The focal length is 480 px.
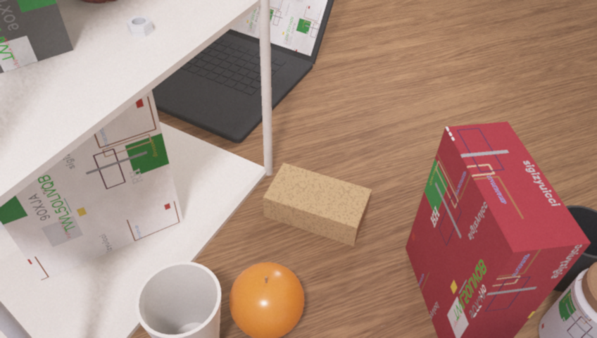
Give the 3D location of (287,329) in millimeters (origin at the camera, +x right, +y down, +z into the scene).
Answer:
(-11, 160, 479)

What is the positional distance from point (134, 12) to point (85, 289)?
30.5 cm

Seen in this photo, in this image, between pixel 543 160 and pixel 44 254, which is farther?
pixel 543 160

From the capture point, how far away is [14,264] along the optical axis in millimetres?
555

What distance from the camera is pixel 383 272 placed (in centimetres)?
56.9

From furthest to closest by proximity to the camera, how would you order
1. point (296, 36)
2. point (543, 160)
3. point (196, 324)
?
1. point (296, 36)
2. point (543, 160)
3. point (196, 324)

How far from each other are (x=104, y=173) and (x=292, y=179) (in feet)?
0.745

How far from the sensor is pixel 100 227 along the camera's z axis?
1.754 feet

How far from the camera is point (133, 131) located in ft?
1.557

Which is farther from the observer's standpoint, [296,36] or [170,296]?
[296,36]

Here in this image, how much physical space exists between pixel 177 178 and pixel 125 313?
19.9cm

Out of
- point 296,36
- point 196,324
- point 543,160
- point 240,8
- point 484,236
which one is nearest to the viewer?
point 484,236

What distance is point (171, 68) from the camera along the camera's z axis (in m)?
0.399

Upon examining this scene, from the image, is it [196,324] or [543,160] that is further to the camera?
[543,160]

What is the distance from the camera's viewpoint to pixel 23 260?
1.835 ft

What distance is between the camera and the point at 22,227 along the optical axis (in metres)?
0.479

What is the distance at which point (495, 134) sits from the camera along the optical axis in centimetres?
44.2

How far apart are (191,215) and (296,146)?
192 mm

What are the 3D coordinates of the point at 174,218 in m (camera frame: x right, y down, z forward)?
(-0.153, 0.061, 0.591)

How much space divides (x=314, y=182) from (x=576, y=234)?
313mm

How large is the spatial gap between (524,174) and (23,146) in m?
0.389

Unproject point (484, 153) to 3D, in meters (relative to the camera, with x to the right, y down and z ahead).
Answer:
(0.164, -0.014, 0.425)

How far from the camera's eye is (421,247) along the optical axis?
538 mm
